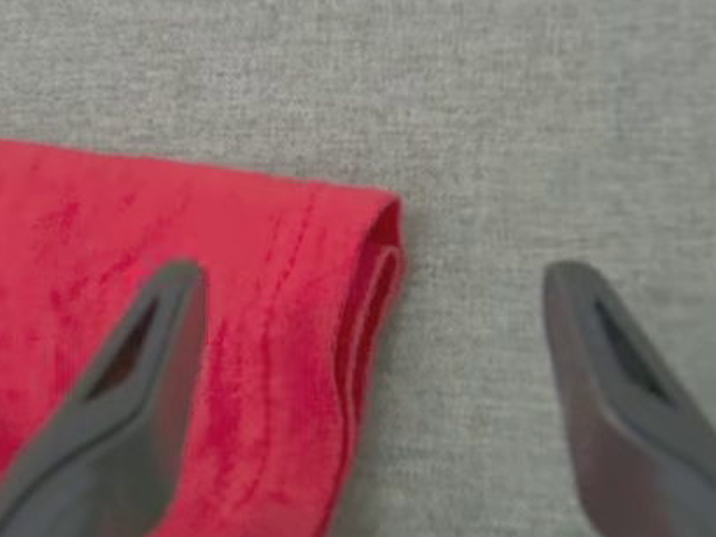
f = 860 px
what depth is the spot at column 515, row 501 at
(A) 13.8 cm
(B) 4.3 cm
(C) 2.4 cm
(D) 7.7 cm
(A)
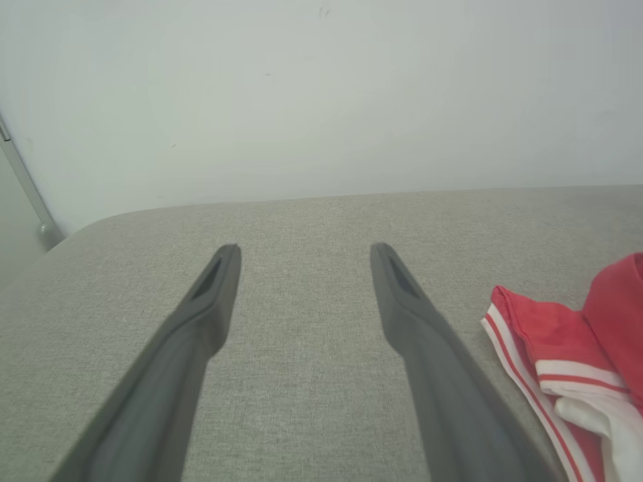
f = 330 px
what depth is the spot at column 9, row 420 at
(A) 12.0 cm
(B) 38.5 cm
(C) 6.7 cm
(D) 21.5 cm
(D)
